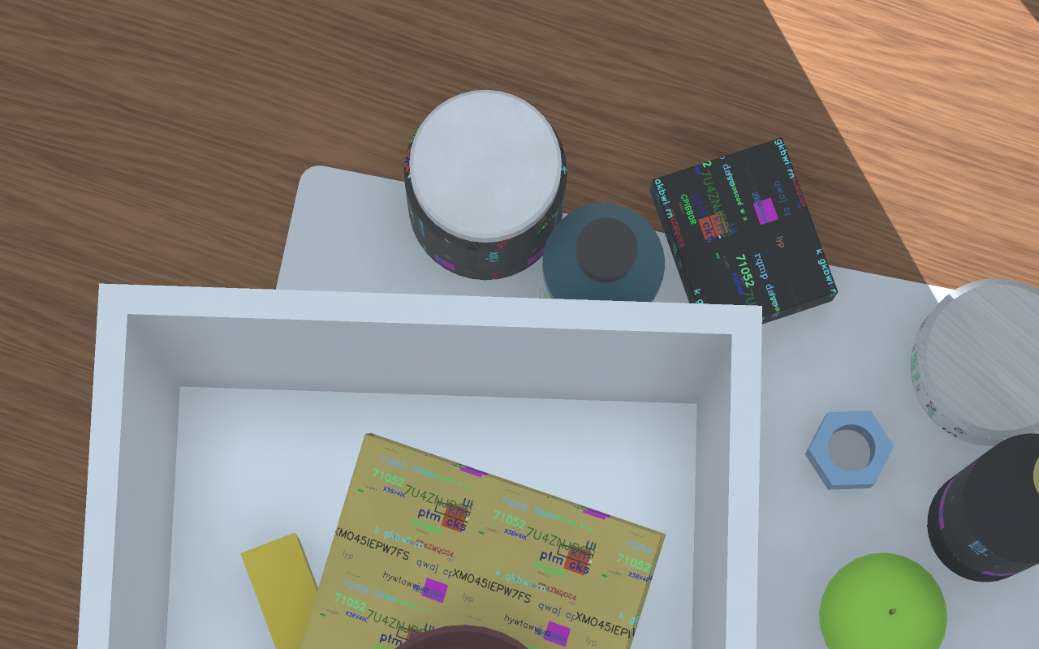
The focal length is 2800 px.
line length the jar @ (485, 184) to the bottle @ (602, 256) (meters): 0.08
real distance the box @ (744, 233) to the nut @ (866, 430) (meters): 0.12
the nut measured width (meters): 0.04
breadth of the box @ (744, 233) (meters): 0.08
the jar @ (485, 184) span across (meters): 0.08
